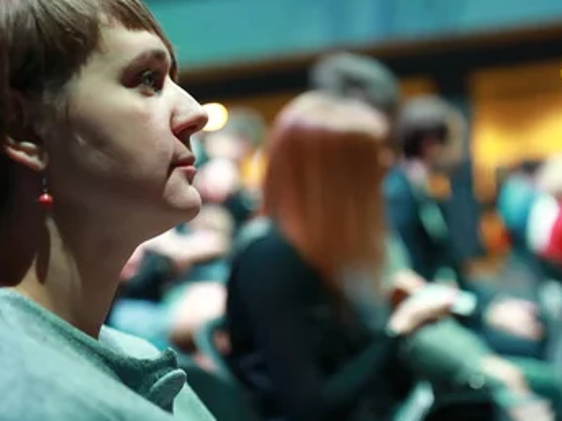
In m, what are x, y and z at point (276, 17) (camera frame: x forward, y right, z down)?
(7.73, -0.04, -1.52)

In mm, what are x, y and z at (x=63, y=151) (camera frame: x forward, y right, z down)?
(944, -206, -56)

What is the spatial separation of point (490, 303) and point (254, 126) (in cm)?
188

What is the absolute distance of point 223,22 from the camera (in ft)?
25.7

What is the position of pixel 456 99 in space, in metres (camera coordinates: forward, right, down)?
(7.85, 1.40, -0.89)

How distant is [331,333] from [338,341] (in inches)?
1.0

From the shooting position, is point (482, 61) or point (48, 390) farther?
point (482, 61)

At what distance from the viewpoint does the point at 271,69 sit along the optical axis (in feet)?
26.3

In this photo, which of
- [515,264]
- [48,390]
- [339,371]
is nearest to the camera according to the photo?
[48,390]

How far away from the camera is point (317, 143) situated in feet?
7.26

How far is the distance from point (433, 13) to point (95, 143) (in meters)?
6.74

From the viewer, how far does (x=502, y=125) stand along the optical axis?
7.88 m

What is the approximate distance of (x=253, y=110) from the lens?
8014 millimetres

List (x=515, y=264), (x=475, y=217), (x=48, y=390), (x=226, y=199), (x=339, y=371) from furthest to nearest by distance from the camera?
1. (x=475, y=217)
2. (x=515, y=264)
3. (x=226, y=199)
4. (x=339, y=371)
5. (x=48, y=390)

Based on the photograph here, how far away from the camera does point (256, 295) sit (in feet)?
7.07

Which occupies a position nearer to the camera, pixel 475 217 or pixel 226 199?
pixel 226 199

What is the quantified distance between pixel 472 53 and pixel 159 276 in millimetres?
4980

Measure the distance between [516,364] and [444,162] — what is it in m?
1.12

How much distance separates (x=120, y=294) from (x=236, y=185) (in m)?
1.69

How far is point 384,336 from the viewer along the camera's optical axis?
2256mm

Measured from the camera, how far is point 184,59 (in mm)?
7725

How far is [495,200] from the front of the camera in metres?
8.05

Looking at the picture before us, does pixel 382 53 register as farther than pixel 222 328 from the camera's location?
Yes
